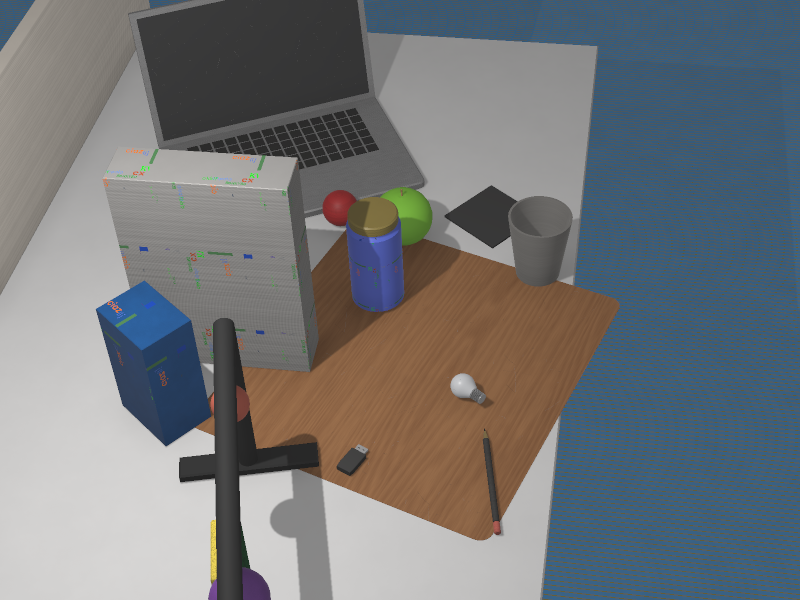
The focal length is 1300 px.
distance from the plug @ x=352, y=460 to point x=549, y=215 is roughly 44 cm
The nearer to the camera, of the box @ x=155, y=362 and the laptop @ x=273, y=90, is the box.
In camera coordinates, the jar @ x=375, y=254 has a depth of 161 cm.
